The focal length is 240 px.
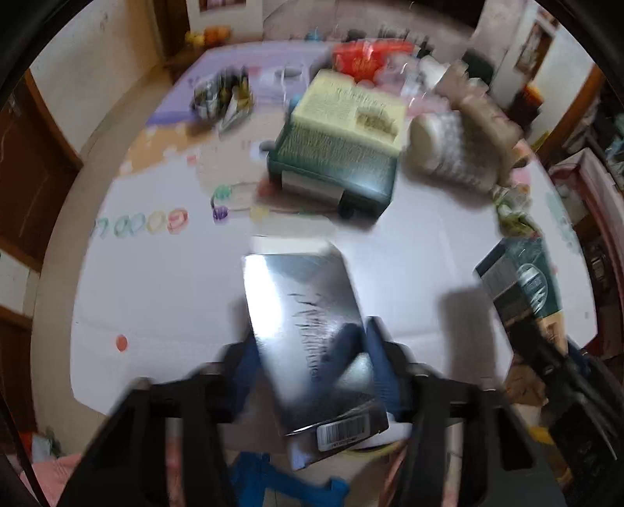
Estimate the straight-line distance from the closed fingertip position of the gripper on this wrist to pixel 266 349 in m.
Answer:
0.041

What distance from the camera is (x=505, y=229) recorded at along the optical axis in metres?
0.177

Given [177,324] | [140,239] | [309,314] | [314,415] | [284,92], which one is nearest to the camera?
[314,415]

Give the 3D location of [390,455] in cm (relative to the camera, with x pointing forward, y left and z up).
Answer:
(10.8, -4.9, -12.0)

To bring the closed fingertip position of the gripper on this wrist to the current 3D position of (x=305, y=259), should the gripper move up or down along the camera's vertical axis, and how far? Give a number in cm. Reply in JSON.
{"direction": "up", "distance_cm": 3.6}

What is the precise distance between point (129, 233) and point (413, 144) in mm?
254

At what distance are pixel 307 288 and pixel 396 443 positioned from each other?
115 millimetres

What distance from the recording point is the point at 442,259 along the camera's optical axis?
6.37 inches

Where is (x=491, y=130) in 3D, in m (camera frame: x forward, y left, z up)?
(0.132, -0.148, 0.110)

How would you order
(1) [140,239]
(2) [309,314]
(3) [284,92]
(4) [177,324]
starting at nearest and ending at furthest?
1. (2) [309,314]
2. (4) [177,324]
3. (1) [140,239]
4. (3) [284,92]

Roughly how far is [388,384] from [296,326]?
1.80 inches

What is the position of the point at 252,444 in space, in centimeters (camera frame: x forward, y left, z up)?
(10.9, 3.5, -10.6)

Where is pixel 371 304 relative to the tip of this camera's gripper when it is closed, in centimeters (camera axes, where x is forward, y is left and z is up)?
(1.6, -3.8, 0.9)

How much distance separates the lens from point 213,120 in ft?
0.658

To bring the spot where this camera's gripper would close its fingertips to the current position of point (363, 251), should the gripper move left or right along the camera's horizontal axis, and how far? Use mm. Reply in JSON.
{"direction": "right", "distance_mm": 35}

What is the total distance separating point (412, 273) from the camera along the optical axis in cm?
15.6

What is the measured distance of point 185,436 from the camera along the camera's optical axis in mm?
47

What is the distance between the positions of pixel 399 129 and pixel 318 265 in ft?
0.443

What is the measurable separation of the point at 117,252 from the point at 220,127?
15.8 cm

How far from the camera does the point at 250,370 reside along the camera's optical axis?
91 millimetres

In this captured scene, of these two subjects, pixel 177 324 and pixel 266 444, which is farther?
pixel 177 324

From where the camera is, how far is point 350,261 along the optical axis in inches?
6.17

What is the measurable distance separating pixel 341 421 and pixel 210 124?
276 millimetres

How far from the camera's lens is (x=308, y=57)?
30.1 centimetres

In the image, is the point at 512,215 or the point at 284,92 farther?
the point at 284,92

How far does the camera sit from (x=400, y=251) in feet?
0.532
